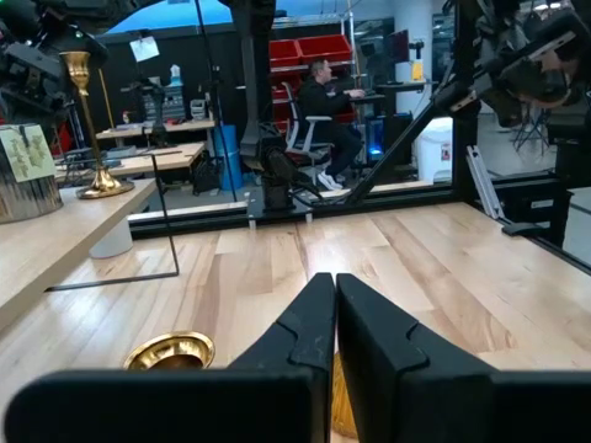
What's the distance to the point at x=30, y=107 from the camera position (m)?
0.465

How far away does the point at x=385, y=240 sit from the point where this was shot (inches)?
25.0

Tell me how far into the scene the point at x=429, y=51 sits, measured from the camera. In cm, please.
410.1

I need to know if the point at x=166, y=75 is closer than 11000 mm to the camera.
Yes

